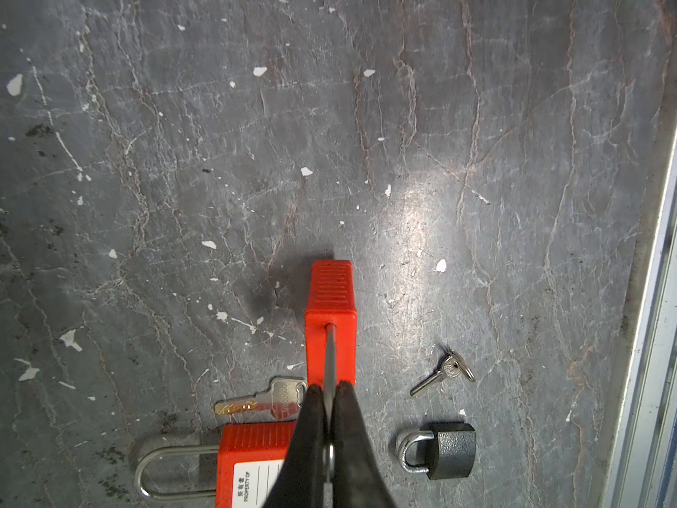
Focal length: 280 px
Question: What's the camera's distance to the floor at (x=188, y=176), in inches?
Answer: The floor at (x=188, y=176) is at a depth of 5.4 inches.

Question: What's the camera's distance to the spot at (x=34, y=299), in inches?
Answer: The spot at (x=34, y=299) is at a depth of 5.3 inches.

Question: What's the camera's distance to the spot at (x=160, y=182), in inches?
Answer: The spot at (x=160, y=182) is at a depth of 5.4 inches.

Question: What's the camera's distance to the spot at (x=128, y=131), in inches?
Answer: The spot at (x=128, y=131) is at a depth of 5.1 inches.

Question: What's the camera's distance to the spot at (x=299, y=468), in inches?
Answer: The spot at (x=299, y=468) is at a depth of 2.6 inches.

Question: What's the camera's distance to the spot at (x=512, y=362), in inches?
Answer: The spot at (x=512, y=362) is at a depth of 8.0 inches.

